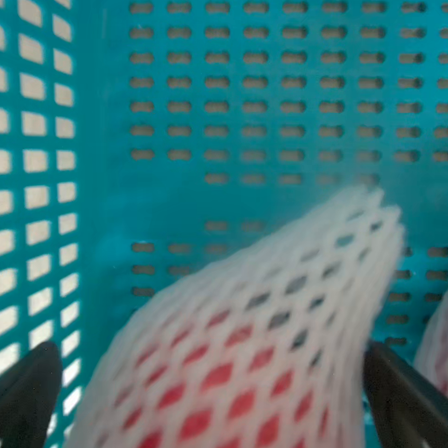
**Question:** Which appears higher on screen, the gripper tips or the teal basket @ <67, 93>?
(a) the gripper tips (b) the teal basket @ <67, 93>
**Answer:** b

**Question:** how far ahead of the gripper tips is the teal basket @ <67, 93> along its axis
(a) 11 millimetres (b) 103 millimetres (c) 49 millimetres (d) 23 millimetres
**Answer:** c

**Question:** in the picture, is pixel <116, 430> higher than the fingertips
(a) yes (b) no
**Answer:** b

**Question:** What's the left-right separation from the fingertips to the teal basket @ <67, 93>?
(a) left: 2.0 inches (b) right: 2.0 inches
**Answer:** a

